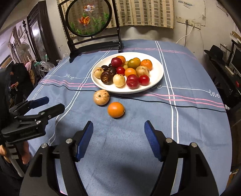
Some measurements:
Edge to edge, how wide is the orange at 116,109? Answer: Roughly 4.0 centimetres.
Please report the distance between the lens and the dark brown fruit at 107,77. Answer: Roughly 28.0 centimetres.
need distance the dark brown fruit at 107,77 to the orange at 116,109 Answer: Roughly 12.0 centimetres.
